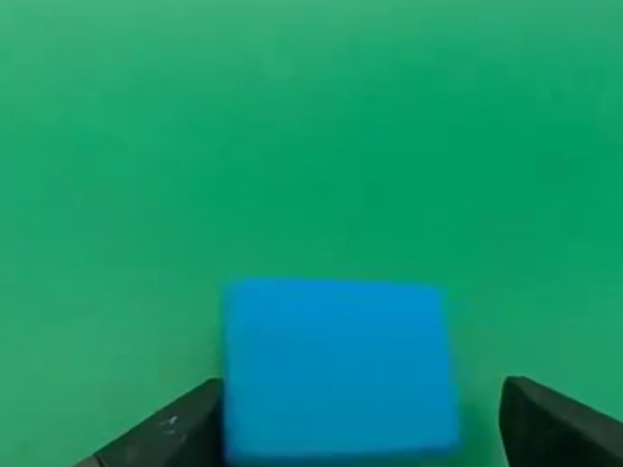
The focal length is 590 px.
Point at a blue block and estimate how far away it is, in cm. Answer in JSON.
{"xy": [336, 377], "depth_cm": 9.9}
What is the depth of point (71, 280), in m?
0.116
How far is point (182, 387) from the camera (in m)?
0.112
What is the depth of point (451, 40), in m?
0.153
